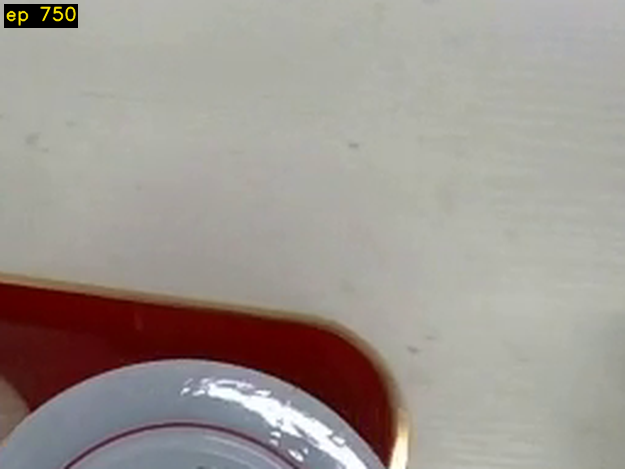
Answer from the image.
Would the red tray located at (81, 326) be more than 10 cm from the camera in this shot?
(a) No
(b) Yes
b
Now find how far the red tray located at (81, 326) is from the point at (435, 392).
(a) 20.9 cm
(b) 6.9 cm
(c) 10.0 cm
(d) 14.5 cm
c
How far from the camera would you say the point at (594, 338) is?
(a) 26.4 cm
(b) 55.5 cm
a
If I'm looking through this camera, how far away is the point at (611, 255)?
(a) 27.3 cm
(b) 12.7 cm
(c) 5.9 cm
a
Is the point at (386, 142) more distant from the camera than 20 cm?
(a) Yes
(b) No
a
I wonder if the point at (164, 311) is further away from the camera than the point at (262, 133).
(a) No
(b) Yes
a
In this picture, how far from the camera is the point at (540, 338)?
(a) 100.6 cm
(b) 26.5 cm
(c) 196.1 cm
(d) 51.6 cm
b
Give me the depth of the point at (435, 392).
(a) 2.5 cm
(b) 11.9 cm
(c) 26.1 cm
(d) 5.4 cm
c
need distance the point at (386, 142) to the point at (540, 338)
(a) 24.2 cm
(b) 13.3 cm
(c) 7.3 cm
c
